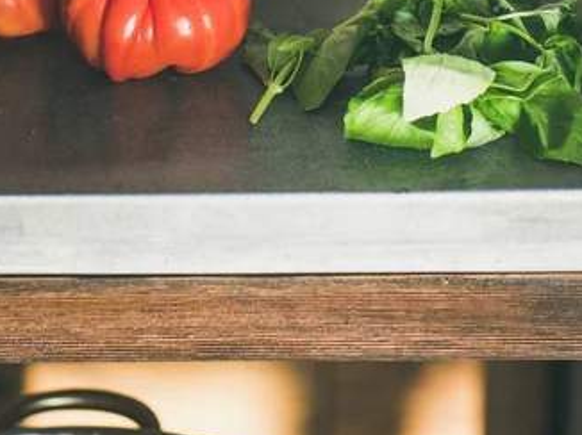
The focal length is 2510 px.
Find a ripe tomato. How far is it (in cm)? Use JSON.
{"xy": [154, 9], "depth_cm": 122.9}
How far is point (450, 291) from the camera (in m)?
1.177
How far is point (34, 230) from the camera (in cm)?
116.3
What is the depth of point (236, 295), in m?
1.175
